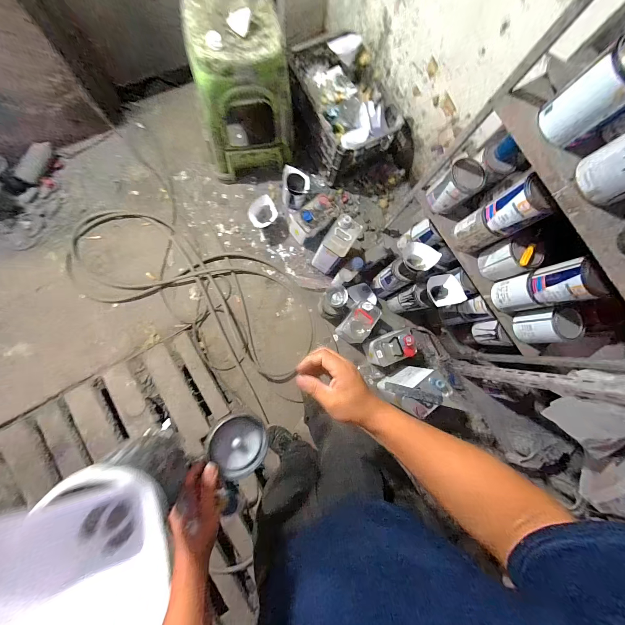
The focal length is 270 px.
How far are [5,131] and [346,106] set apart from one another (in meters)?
1.414

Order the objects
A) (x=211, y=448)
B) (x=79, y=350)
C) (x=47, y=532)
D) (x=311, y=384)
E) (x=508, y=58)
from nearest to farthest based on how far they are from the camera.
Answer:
(x=47, y=532), (x=311, y=384), (x=211, y=448), (x=508, y=58), (x=79, y=350)

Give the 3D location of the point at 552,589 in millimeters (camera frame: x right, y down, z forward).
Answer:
(206, 237, 229)

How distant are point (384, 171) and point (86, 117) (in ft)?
4.677

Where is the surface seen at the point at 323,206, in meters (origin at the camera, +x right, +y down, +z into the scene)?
(0.049, -0.478, 1.207)

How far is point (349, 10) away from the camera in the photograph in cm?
120.7

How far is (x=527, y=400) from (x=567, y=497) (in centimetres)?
49.2

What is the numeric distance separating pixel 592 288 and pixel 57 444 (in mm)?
1904

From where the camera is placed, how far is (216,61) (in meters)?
0.831

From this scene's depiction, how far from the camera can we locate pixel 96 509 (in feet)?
0.759

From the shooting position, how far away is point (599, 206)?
53.5cm

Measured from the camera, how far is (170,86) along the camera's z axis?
1.373 metres

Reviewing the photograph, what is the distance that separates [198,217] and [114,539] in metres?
1.300

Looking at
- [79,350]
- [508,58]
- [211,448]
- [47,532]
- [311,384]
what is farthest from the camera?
[79,350]

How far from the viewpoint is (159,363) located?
1.191 m

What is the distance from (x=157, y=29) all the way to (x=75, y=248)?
41.43 inches

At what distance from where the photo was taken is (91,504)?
22.6cm

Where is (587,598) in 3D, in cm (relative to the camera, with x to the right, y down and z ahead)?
(22.1, 23.0, 21.5)

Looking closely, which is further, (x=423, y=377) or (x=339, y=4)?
(x=339, y=4)

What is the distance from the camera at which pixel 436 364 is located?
4.432 ft

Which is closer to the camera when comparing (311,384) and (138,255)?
(311,384)

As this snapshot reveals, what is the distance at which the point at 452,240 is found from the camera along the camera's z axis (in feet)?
2.970

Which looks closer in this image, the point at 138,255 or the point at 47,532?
the point at 47,532
